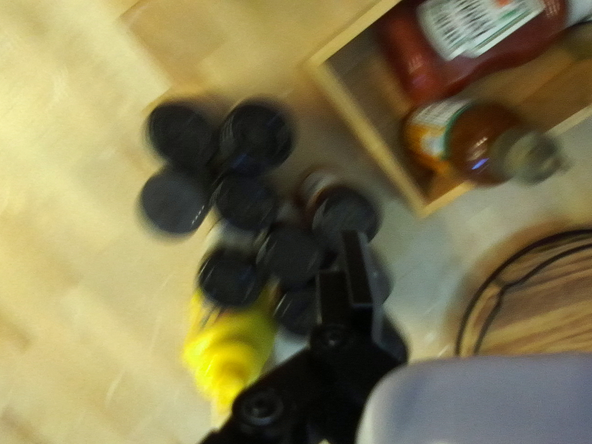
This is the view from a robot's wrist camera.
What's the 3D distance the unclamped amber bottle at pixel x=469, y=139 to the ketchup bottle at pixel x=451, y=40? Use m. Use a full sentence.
Between the unclamped amber bottle at pixel x=469, y=139 and the ketchup bottle at pixel x=451, y=40, the distance is 0.078m.
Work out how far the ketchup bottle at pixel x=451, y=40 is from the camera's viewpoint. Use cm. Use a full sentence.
The ketchup bottle at pixel x=451, y=40 lies at roughly 33.2cm from the camera.
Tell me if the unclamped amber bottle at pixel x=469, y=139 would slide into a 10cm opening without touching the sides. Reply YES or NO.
YES
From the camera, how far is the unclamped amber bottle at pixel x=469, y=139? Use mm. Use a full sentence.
The unclamped amber bottle at pixel x=469, y=139 sits 304mm from the camera.
